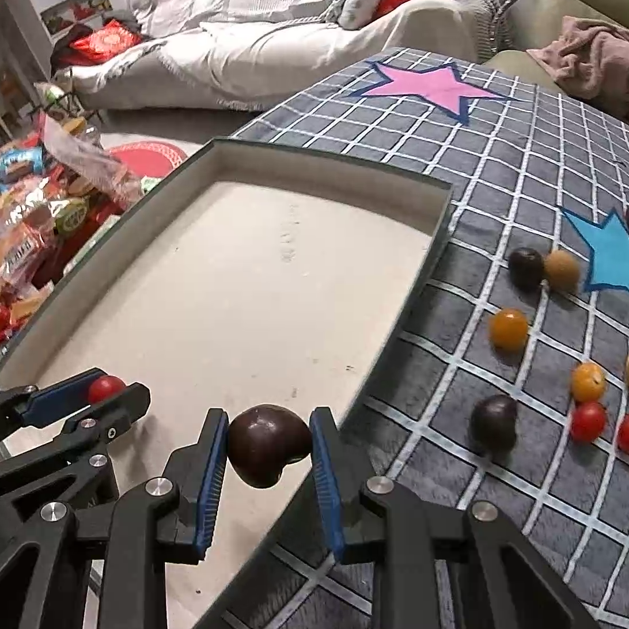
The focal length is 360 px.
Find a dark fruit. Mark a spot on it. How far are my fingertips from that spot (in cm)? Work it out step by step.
Where the fingertips would meet: at (269, 428), depth ≈ 12.9 cm
Dark fruit: at (267, 444), depth ≈ 10.4 cm
Ahead = object depth - fingertip depth = 10.4 - 12.9 = -2.5 cm
Right of the fingertips ≈ -0.1 cm
Down from the fingertips ≈ -0.2 cm
Straight-line distance = √(ahead² + right² + down²) = √((-2.5)² + (-0.1)² + (-0.2)²) = 2.5 cm
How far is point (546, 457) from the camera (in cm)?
12.8
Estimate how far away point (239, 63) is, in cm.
102.4
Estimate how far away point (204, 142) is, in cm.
145.9
